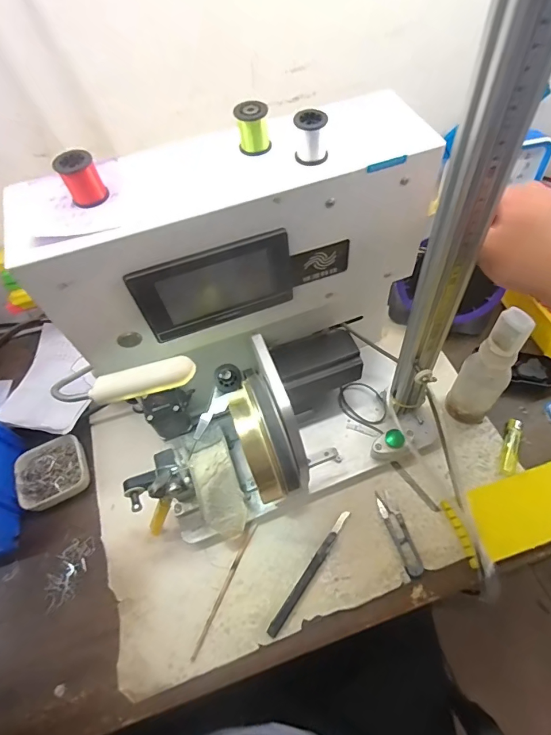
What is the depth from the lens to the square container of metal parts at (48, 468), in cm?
54.9
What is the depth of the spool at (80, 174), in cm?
31.0
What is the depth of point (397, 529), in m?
0.50
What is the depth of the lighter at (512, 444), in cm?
55.2
